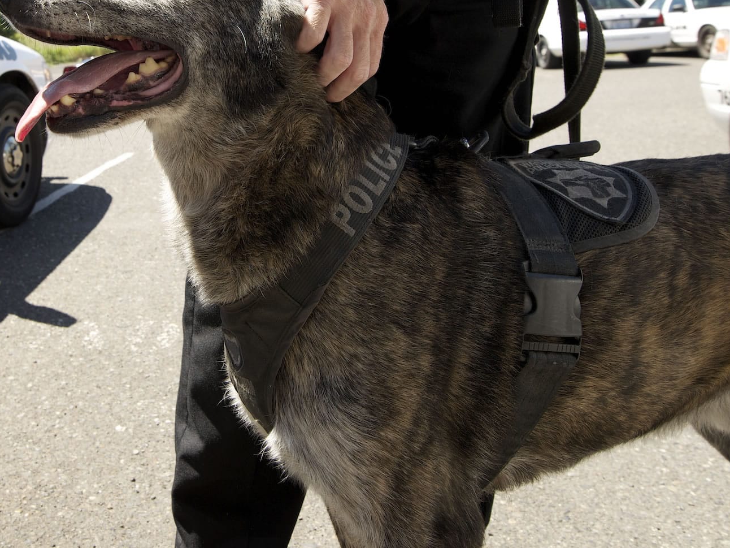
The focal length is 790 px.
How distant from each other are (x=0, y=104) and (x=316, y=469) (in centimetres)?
493

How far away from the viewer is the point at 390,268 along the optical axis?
1.73 metres

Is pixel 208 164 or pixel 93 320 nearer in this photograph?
pixel 208 164

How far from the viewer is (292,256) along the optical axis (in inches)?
67.7

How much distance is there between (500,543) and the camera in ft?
8.78

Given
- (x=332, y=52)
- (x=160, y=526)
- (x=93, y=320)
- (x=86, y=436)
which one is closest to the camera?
(x=332, y=52)

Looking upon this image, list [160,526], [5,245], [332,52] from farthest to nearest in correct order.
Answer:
[5,245], [160,526], [332,52]

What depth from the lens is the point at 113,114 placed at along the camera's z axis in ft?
5.80

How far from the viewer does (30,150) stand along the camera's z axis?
5973mm

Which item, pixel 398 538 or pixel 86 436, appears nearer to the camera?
pixel 398 538

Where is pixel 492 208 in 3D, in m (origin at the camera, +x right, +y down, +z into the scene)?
(0.31, -0.16, 1.88)

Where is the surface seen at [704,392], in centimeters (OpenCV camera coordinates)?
(89, 31, 205)

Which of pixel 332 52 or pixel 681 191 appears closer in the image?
pixel 332 52

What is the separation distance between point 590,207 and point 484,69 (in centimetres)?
48

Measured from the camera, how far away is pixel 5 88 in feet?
18.9

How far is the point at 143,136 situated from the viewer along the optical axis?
854 centimetres

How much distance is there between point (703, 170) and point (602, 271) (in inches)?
18.2

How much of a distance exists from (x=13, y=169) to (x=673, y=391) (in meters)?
5.21

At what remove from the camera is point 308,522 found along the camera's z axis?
2.80 metres

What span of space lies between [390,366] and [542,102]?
34.1 feet

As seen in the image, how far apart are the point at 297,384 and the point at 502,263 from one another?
1.77ft

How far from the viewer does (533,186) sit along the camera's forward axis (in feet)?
6.32

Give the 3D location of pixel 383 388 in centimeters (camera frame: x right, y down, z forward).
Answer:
(4, 24, 167)
